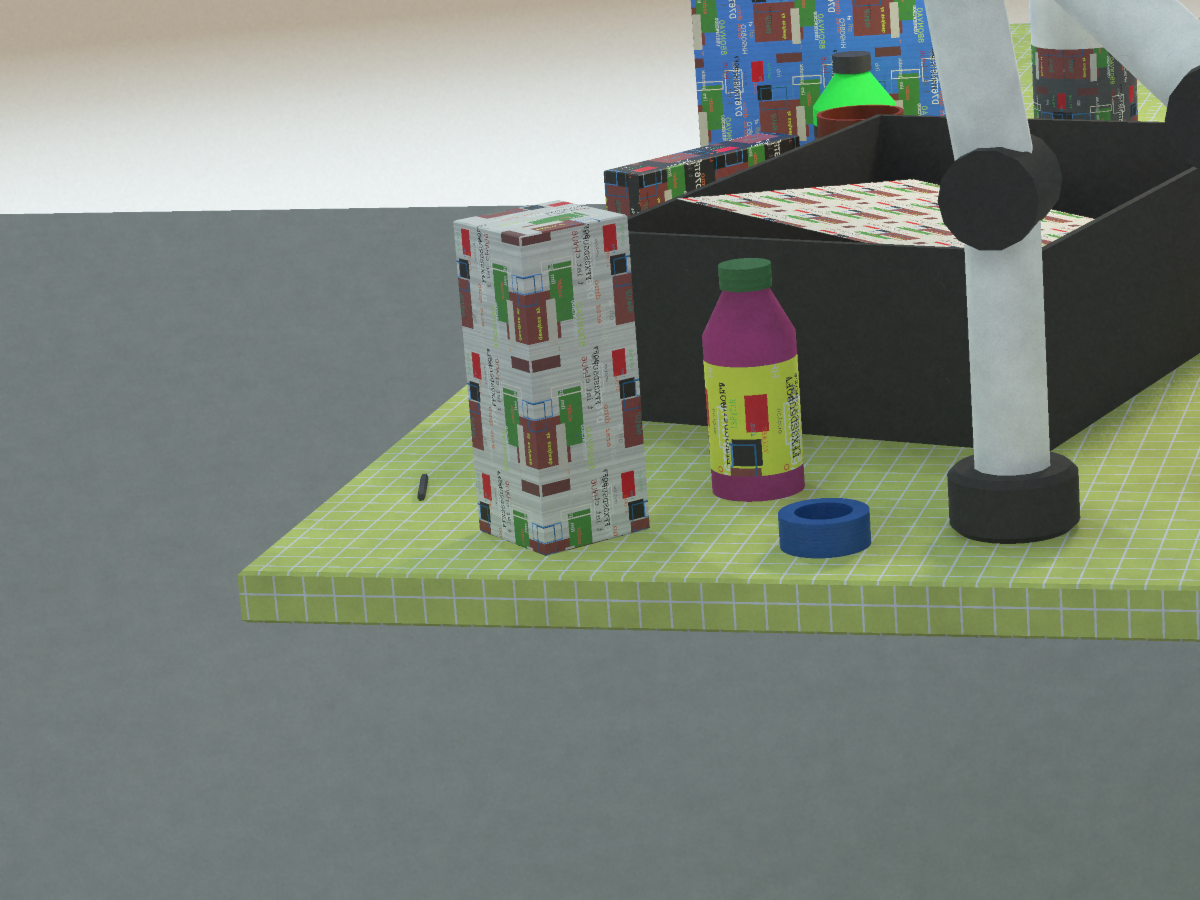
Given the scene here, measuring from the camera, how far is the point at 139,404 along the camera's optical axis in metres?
5.637

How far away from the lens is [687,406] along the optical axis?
2083 millimetres

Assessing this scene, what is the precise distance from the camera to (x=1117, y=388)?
6.723 feet

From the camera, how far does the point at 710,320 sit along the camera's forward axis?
1.908 meters

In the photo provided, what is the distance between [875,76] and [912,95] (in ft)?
0.109

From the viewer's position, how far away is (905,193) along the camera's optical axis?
89.71 inches

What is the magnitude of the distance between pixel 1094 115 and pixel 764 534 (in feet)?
2.364

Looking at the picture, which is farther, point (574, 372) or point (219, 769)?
point (219, 769)

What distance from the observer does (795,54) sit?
268.3cm

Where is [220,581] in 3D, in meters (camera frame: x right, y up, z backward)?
(-0.523, -0.181, -4.630)

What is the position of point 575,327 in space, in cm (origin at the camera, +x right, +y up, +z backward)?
(-1.3, 6.6, -182.3)

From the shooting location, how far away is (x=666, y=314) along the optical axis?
2073mm

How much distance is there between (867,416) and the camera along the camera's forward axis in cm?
201.9

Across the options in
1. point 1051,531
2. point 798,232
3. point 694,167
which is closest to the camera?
point 1051,531

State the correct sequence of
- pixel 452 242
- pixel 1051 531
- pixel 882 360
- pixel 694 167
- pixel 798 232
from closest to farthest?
1. pixel 1051 531
2. pixel 882 360
3. pixel 798 232
4. pixel 694 167
5. pixel 452 242

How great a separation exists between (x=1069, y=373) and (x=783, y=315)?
0.634 feet

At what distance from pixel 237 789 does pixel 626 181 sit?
1.574 metres

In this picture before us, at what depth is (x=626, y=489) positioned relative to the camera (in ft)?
6.106

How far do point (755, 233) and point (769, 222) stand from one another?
0.068 feet

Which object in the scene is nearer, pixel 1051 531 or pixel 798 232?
pixel 1051 531

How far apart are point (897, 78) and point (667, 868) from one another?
1131 mm

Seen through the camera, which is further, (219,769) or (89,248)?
(89,248)

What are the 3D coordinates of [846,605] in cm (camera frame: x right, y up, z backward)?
(12.9, -8.1, -176.1)
